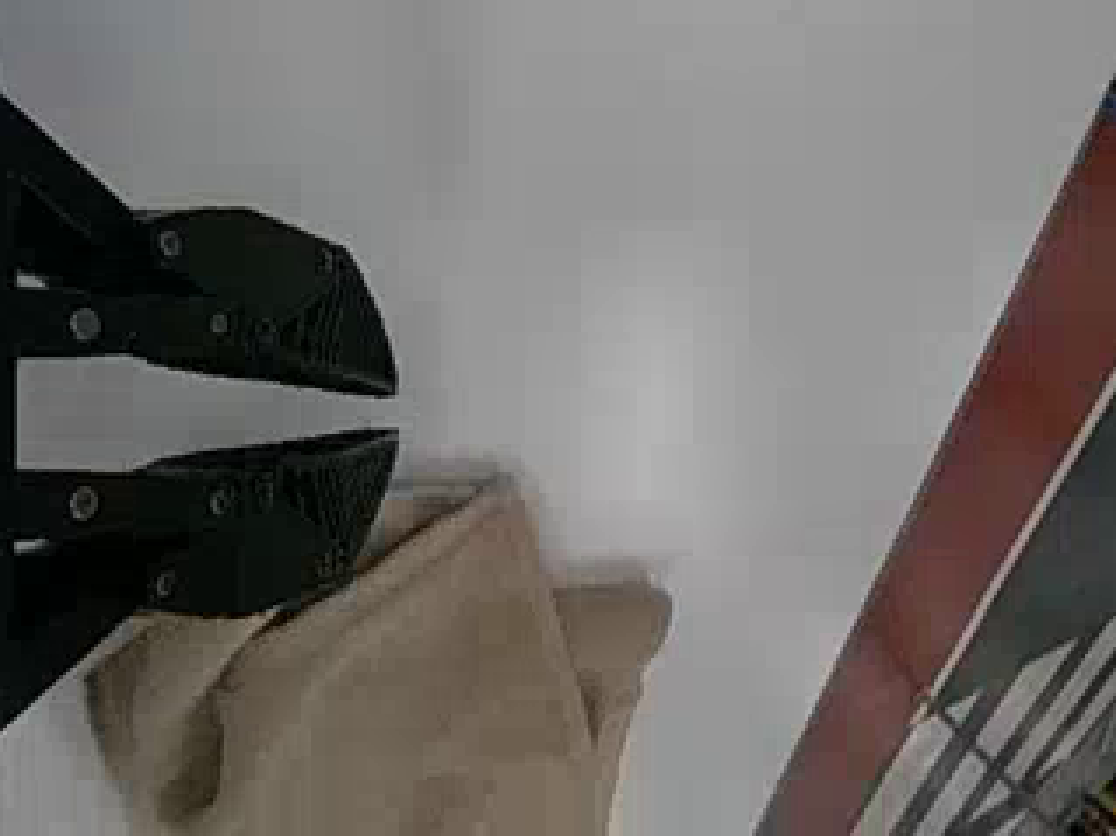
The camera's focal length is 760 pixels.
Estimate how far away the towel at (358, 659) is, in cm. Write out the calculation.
Actual size ≈ 25.2 cm
Edges: (110, 659), (648, 659)
Size in the image = 648 − 110 = 538 px
Depth = focal length × actual size ÷ size in the image = 760 × 25.2 ÷ 538 = 35.6 cm
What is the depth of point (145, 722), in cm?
29.1
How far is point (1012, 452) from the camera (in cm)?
258.5
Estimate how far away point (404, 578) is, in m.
0.323
